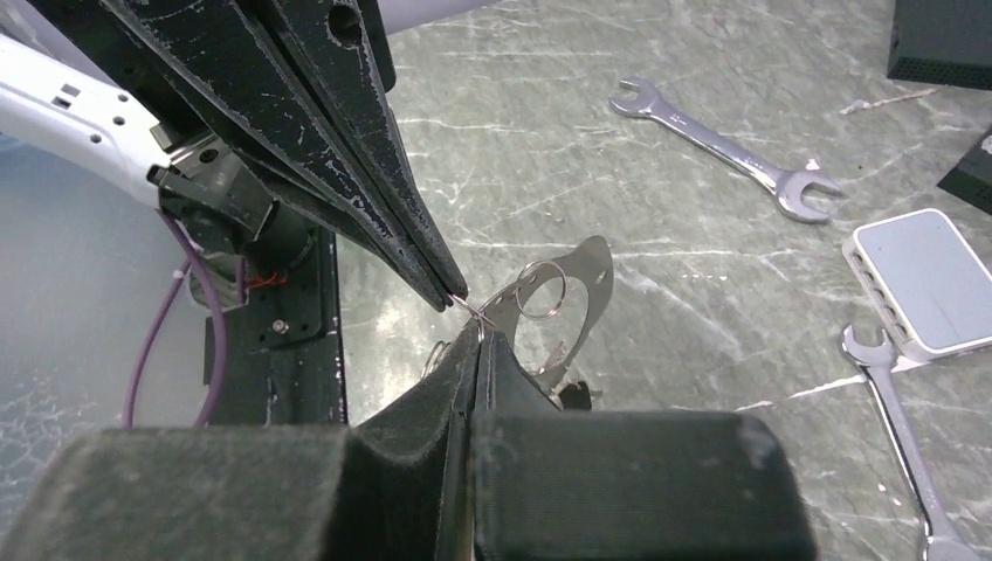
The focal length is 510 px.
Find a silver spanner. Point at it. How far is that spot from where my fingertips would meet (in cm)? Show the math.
Where the fingertips would meet: pixel (485, 342), depth ≈ 14.9 cm
Silver spanner: pixel (786, 184), depth ≈ 42.5 cm
Forward = object depth - fingertip depth = 42.5 - 14.9 = 27.6 cm
Right of the fingertips ≈ 24.3 cm
Down from the fingertips ≈ -9.8 cm
Distance = √(forward² + right² + down²) = √(27.6² + 24.3² + (-9.8)²) = 38.1 cm
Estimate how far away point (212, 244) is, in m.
0.39
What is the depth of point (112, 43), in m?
0.12
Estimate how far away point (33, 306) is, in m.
0.51
